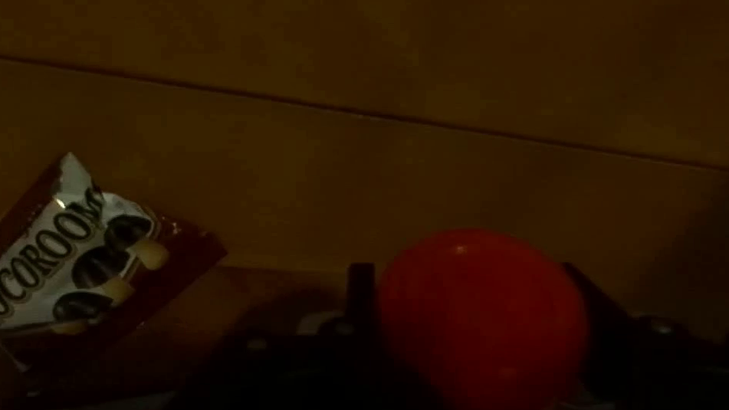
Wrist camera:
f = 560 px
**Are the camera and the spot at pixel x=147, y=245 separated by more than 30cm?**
no

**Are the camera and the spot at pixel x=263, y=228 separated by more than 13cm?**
yes

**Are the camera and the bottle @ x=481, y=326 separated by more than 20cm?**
no

